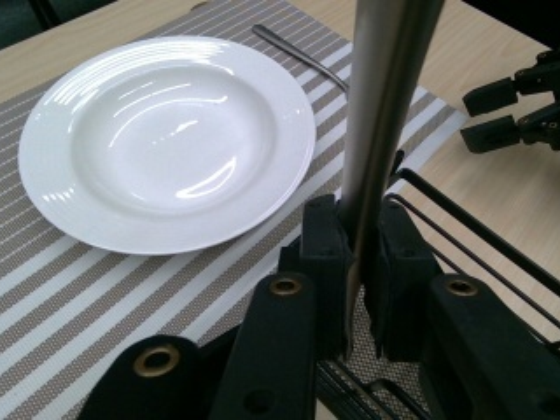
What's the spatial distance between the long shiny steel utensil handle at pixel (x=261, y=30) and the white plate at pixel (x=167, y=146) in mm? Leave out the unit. 179
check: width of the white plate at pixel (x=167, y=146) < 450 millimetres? yes
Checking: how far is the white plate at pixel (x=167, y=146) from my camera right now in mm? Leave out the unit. 308
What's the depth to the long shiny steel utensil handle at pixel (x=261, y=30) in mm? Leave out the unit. 403
